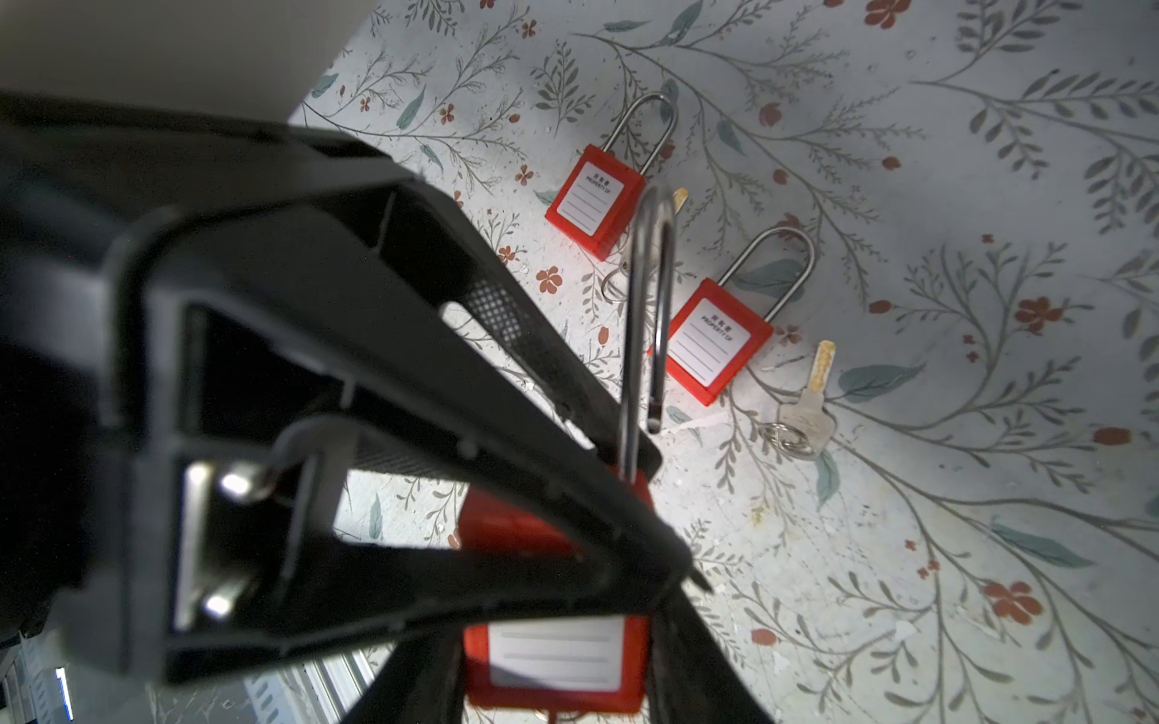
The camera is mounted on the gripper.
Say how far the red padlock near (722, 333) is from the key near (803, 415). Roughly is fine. 2 inches.
